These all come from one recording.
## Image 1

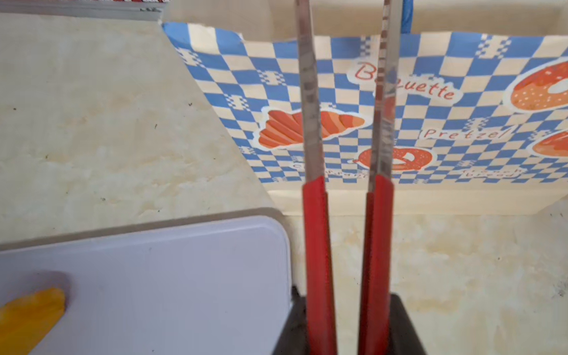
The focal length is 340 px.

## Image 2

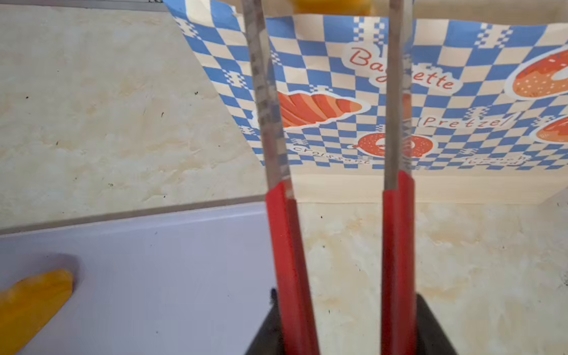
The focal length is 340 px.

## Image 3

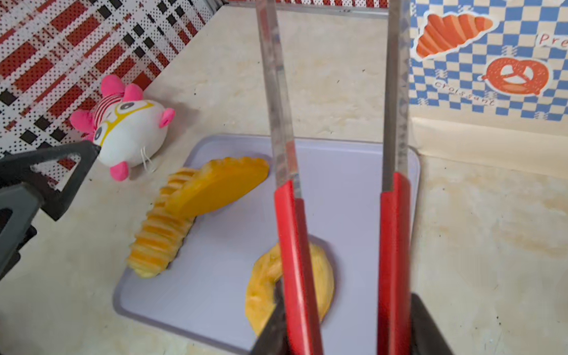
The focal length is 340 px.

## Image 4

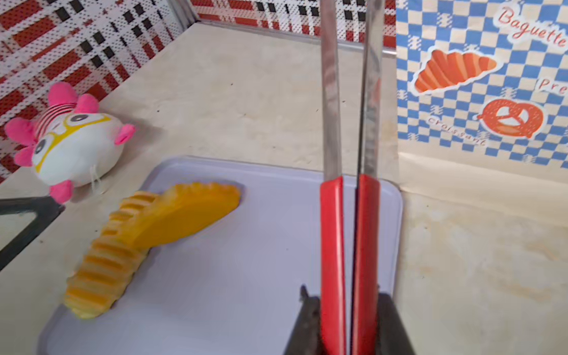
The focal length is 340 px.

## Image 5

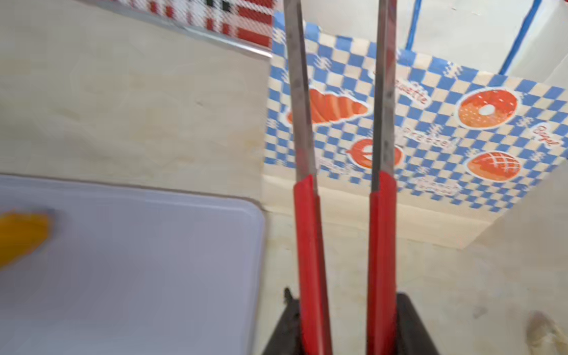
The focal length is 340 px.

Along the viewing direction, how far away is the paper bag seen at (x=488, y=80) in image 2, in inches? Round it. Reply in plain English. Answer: The image puts the paper bag seen at (x=488, y=80) in image 2 at a depth of 6 inches.
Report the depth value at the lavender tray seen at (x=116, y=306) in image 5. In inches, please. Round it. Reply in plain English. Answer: The z-distance from the camera to the lavender tray seen at (x=116, y=306) in image 5 is 16 inches.
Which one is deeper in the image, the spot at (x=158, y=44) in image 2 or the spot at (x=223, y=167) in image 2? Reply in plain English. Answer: Between the spot at (x=223, y=167) in image 2 and the spot at (x=158, y=44) in image 2, the more distant from the lens is the spot at (x=158, y=44) in image 2.
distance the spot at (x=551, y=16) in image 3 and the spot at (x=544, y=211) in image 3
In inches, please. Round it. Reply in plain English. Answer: The Euclidean distance from the spot at (x=551, y=16) in image 3 to the spot at (x=544, y=211) in image 3 measures 9 inches.
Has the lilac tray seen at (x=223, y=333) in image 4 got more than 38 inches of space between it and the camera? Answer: No
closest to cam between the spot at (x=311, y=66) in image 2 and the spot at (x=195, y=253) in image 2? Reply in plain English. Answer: Out of the spot at (x=311, y=66) in image 2 and the spot at (x=195, y=253) in image 2, closest to the camera is the spot at (x=311, y=66) in image 2.
